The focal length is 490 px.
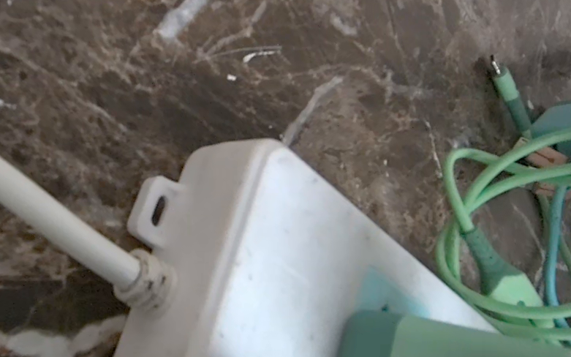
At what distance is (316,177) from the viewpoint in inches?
4.86

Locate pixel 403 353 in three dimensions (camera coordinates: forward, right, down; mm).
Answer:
(114, 22, 34)

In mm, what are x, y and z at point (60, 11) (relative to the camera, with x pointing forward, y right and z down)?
(106, -53, -37)

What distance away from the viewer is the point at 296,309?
116 mm

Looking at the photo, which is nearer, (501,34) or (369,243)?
(369,243)

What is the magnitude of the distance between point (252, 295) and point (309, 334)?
0.020m

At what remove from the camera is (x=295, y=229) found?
117mm

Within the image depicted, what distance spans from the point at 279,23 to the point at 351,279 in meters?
0.080

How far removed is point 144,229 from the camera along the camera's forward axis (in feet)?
0.374

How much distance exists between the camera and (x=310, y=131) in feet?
0.567

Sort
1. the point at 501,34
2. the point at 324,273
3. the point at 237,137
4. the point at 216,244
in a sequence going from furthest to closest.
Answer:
the point at 501,34
the point at 237,137
the point at 324,273
the point at 216,244

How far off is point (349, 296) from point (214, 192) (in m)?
0.043

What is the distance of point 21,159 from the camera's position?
9.7cm

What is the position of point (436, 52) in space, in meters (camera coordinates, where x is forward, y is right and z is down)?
(0.239, 0.061, -0.051)

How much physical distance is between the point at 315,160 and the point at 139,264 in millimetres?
86

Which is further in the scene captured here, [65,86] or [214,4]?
[214,4]

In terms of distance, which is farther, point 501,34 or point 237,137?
point 501,34

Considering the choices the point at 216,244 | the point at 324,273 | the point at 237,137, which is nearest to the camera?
the point at 216,244

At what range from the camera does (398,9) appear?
0.714 feet

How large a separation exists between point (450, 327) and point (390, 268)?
32 mm

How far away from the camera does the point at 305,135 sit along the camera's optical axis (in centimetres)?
17.1

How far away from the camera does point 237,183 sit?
4.26 inches
